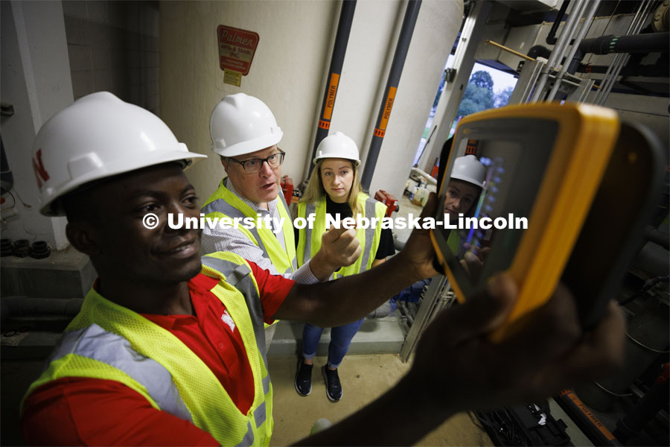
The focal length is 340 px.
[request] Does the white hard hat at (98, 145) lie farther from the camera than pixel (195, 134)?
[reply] No.
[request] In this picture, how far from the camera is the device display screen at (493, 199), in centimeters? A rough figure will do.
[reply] 42 centimeters.
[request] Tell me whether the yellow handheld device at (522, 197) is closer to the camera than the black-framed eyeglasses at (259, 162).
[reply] Yes.
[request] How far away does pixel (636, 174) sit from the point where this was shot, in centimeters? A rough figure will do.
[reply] 31 centimeters.
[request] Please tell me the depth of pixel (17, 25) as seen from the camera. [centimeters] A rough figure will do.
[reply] 93 centimeters.
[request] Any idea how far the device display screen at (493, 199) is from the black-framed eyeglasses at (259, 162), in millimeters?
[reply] 666 millimeters.
